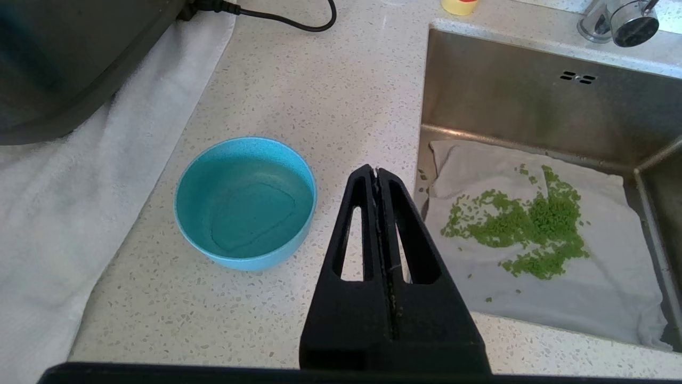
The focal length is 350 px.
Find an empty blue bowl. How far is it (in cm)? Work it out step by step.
Position in the image: (245, 202)
Endpoints: (223, 265), (266, 138)
Size in the image = √((266 − 223)² + (265 − 138)²) = 134 px
Actual size ≈ 11.0 cm
Depth = focal length × actual size / size in the image = 350 × 11.0 / 134 = 28.7 cm
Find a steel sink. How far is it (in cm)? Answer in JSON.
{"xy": [506, 107], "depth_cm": 59.1}
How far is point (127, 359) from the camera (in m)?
0.27
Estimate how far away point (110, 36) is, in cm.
30.5
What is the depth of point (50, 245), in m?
0.30
